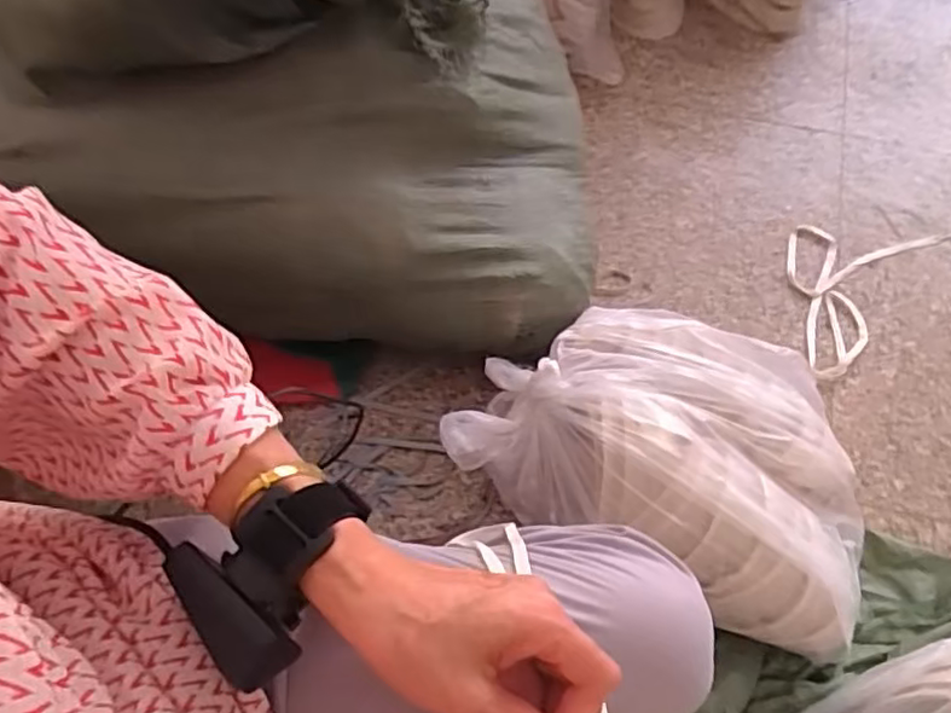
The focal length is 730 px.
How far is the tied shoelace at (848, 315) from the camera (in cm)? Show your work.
Endpoints: (786, 242), (948, 241)
Physical span ≈ 22.1 cm
Span in the image = √((948 - 786)² + (242 - 241)²) = 162 px
Depth = focal length · physical span / span in the image = 730 · 22.1 / 162 = 99.6 cm
